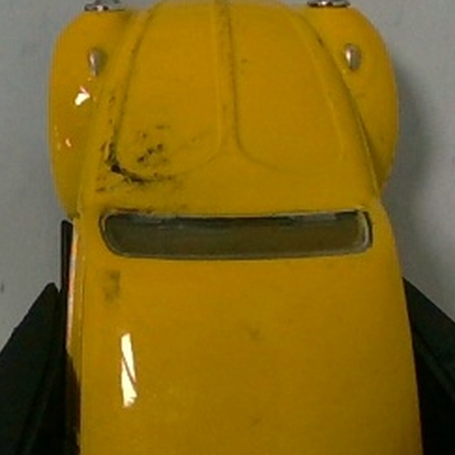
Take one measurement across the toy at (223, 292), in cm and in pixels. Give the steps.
Real span ≈ 3.8 cm
Opposite edges: (65, 303), (401, 280)
Apparent span = √((401 - 65)² + (303 - 280)²) = 337 px
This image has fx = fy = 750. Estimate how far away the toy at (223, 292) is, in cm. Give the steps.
Distance = focal length × real span / apparent span = 750 × 3.8 / 337 = 8.5 cm
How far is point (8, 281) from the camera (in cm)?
11.5
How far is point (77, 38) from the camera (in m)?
0.100
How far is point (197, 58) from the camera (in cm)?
9.5
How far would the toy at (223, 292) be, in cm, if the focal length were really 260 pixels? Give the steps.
Distance = focal length × real span / apparent span = 260 × 3.8 / 337 = 2.9 cm
